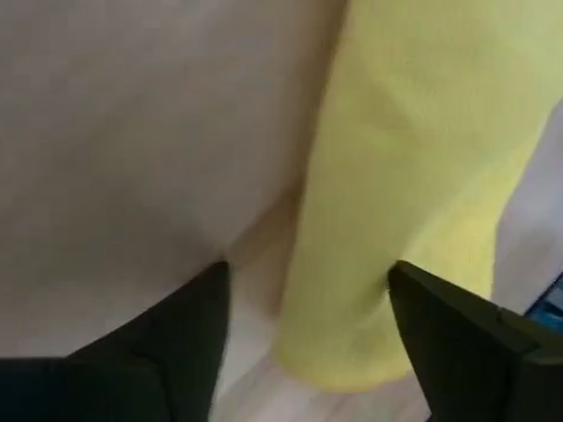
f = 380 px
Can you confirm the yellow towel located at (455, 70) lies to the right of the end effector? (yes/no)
Yes

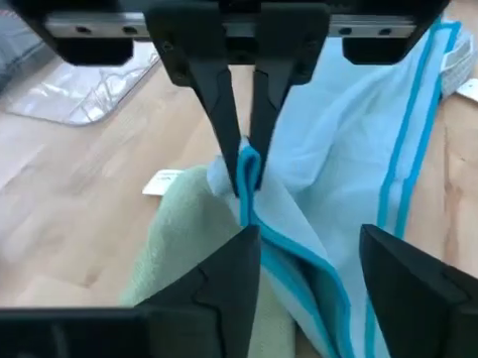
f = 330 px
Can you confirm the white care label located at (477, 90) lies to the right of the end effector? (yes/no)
Yes

